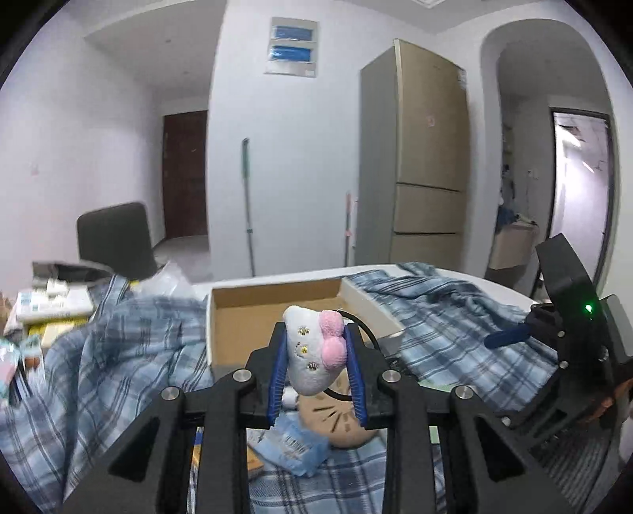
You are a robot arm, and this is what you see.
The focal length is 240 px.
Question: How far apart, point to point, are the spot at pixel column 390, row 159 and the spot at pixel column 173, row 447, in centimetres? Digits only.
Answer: 128.5

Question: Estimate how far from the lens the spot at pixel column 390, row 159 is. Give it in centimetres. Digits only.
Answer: 110.5

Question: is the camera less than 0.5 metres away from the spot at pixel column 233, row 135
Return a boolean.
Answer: false

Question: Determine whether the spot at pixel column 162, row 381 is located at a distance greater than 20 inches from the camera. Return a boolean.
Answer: false

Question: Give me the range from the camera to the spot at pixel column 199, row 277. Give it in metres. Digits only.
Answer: 2.344

